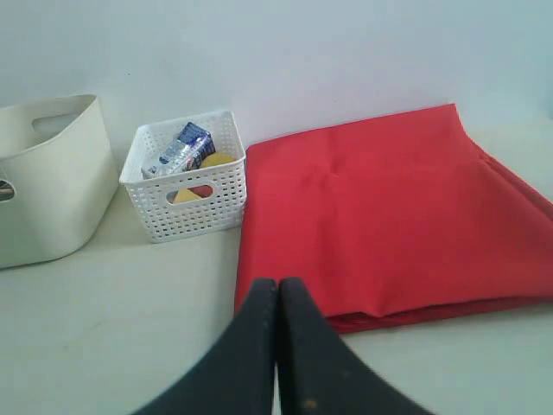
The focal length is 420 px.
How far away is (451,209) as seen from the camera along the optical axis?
1.551 feet

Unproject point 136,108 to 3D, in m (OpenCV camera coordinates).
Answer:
(-0.210, -0.127, 0.652)

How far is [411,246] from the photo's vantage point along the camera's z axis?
0.429m

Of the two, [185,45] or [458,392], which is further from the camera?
[185,45]

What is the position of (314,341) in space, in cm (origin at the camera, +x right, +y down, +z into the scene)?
(0.8, 2.9, 8.3)

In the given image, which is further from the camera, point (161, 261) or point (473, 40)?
point (473, 40)

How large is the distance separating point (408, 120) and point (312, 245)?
305mm

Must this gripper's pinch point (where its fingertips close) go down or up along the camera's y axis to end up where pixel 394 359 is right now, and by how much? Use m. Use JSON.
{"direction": "down", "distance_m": 0.095}

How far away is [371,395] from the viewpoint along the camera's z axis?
6.5 centimetres

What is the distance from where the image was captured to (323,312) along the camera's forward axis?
1.199ft

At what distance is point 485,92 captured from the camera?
0.647 m

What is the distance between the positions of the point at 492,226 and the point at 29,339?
455 millimetres

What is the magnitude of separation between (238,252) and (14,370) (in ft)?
0.720

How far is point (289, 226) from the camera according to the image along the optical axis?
0.481 meters

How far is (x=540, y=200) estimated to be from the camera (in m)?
0.453

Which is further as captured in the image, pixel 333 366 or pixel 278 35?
pixel 278 35

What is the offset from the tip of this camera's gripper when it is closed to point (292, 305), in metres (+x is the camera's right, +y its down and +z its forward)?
(0.002, -0.008, -0.022)

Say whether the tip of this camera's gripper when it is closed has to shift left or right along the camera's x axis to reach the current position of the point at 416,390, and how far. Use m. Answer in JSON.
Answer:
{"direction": "right", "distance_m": 0.100}

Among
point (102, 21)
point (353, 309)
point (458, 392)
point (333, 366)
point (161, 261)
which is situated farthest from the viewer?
point (102, 21)

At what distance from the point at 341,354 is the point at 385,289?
1.053 feet

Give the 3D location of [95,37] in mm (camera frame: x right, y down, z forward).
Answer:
(-247, -212, 593)

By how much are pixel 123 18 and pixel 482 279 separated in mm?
535

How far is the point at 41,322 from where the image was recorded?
41.2 centimetres

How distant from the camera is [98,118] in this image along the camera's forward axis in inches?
23.97

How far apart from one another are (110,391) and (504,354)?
30.1 centimetres

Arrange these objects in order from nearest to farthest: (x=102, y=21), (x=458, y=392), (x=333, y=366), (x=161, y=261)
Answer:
(x=333, y=366) → (x=458, y=392) → (x=161, y=261) → (x=102, y=21)

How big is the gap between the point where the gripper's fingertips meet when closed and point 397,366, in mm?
245
